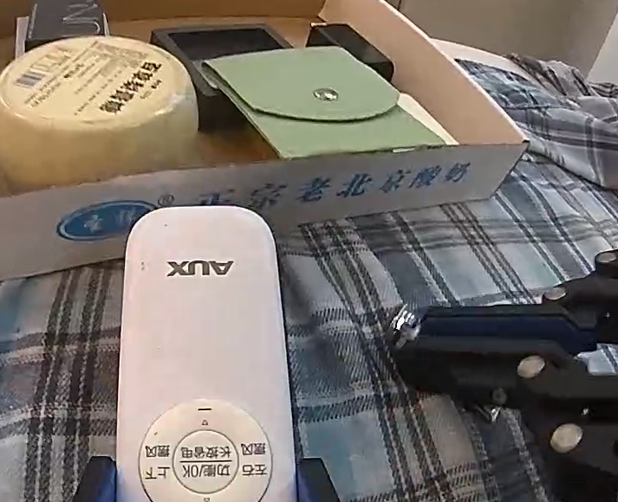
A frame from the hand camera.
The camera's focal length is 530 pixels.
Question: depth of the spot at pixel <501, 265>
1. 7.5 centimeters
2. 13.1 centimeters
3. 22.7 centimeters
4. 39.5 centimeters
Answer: 3. 22.7 centimeters

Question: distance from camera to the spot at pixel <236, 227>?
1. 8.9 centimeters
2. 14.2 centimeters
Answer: 2. 14.2 centimeters

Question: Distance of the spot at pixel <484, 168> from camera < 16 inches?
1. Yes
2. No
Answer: 1. Yes

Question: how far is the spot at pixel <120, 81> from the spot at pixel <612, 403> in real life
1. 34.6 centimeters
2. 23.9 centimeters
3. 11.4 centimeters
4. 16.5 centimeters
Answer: 4. 16.5 centimeters

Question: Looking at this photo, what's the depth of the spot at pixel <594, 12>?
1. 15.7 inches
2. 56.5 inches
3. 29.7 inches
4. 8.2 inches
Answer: 2. 56.5 inches

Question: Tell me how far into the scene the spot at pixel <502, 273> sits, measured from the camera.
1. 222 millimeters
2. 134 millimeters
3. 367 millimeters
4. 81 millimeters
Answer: 1. 222 millimeters

